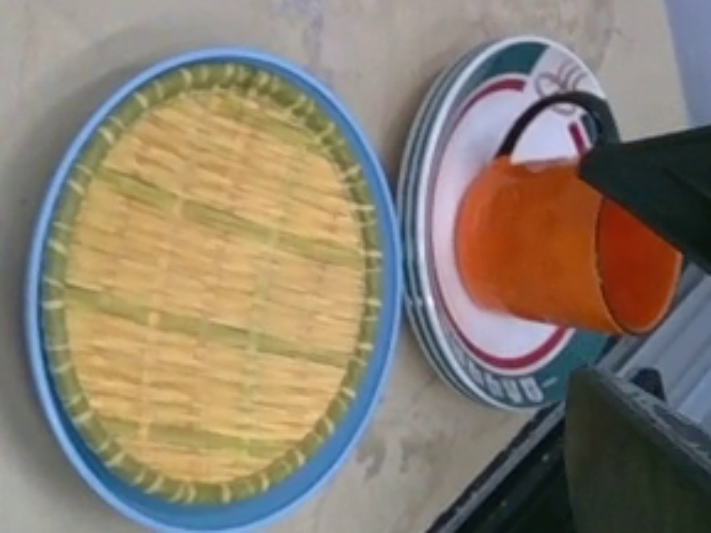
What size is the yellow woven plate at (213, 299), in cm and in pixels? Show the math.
Real size ≈ 17.6 cm
Edges: (206, 63), (219, 502)
Size in the image = √((219 - 206)² + (502 - 63)²) = 439 px
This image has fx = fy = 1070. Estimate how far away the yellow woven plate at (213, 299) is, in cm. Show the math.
Distance from the camera = focal length · real size / size in the image = 1070 · 17.6 / 439 = 42.9 cm
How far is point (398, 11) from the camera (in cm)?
54.8
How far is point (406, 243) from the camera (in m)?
0.511
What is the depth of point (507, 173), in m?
0.547
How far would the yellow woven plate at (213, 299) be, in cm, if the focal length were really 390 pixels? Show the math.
Distance from the camera = focal length · real size / size in the image = 390 · 17.6 / 439 = 15.6 cm
